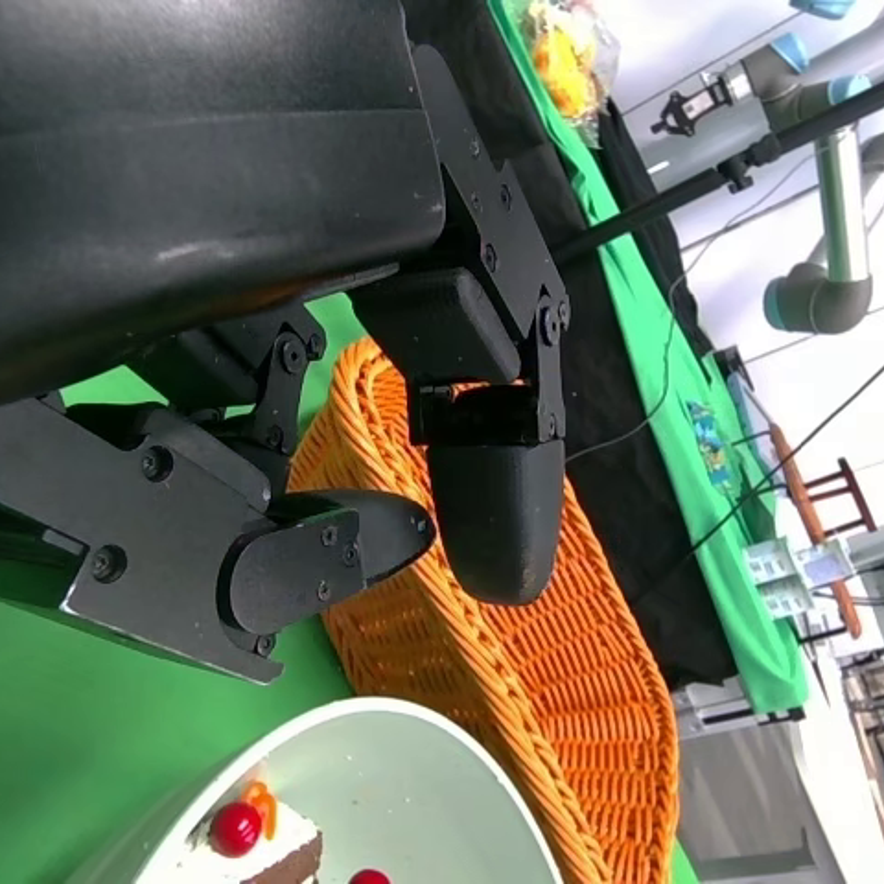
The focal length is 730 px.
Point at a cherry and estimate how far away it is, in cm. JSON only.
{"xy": [236, 827], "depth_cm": 23.8}
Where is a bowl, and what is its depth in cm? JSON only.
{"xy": [407, 800], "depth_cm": 25.7}
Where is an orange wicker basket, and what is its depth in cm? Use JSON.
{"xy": [555, 682], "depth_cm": 46.2}
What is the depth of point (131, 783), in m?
0.241
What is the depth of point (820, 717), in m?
1.332
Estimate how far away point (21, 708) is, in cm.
21.9
